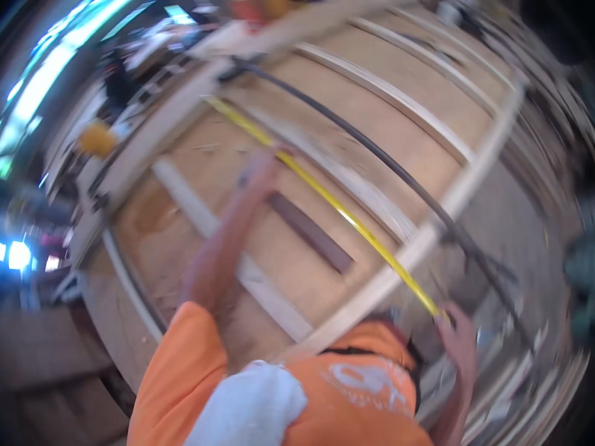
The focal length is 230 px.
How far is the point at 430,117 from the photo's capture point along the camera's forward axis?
1.594ft

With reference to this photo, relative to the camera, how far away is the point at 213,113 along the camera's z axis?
22.56 inches

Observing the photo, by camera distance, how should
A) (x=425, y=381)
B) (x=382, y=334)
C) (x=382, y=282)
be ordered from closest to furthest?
(x=382, y=282) → (x=382, y=334) → (x=425, y=381)

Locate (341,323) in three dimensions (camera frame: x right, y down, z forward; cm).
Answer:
(8.6, 19.2, 40.5)

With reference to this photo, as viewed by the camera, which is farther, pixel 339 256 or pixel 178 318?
pixel 339 256

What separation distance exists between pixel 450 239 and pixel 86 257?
1.151 metres

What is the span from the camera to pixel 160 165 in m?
0.560

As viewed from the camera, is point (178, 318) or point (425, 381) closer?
point (178, 318)

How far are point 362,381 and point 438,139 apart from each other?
1.881 feet

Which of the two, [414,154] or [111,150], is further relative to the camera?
[111,150]

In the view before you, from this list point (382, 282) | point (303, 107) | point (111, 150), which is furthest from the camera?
point (111, 150)

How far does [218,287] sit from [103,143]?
0.972 metres

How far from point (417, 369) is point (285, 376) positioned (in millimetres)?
428

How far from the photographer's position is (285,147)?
51.0 cm

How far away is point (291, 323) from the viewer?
416 millimetres

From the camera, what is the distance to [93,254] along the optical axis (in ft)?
1.947

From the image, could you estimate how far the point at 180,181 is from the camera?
21.35 inches

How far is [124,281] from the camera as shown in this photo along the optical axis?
0.467 m

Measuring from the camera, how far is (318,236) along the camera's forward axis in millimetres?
458

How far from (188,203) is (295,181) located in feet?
0.895

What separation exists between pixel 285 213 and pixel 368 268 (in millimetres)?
214

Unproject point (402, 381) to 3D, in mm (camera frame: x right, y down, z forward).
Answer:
(212, 306, 334)

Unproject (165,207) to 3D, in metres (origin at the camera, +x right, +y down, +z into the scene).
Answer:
(-0.355, -0.047, 0.545)
